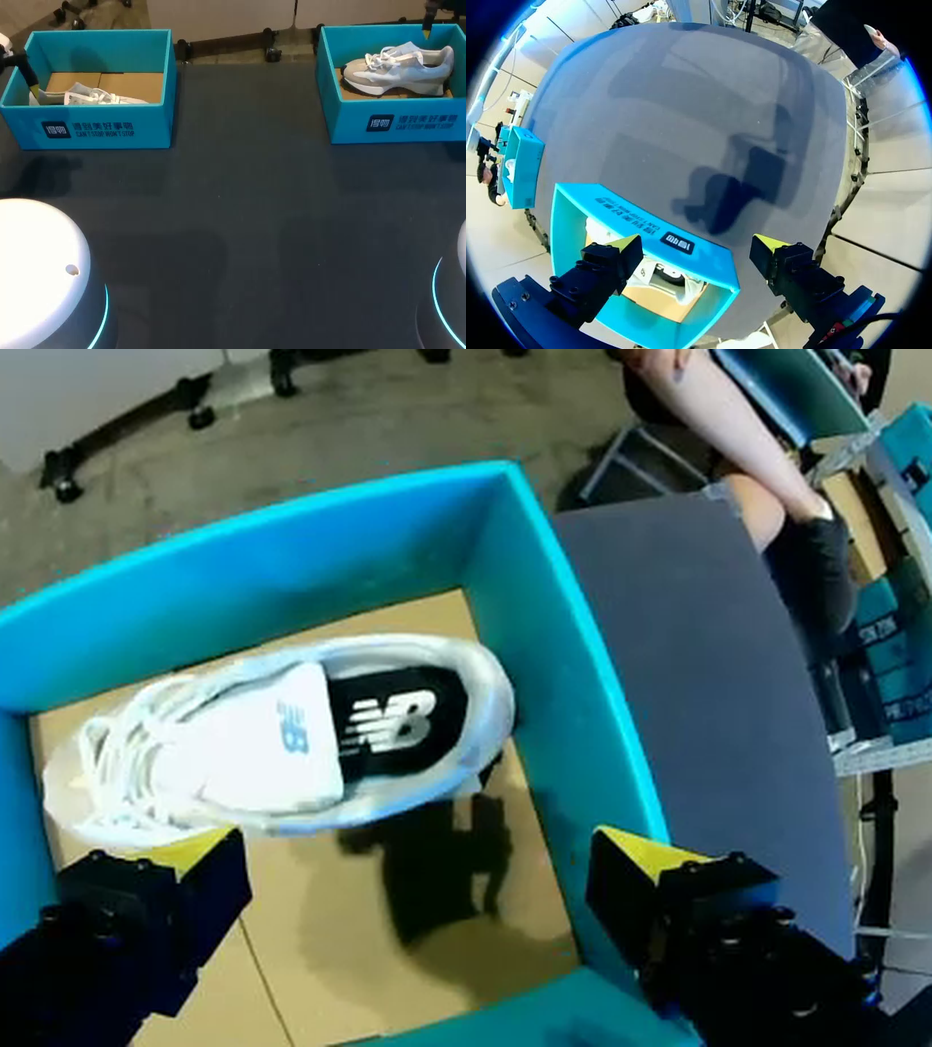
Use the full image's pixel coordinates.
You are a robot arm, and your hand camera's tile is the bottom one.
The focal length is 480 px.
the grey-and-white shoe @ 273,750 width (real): 3.3 in.
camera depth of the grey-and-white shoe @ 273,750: 8.0 in.
